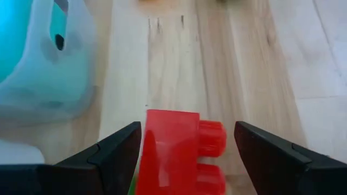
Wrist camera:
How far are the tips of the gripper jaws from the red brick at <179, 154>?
2.0 cm
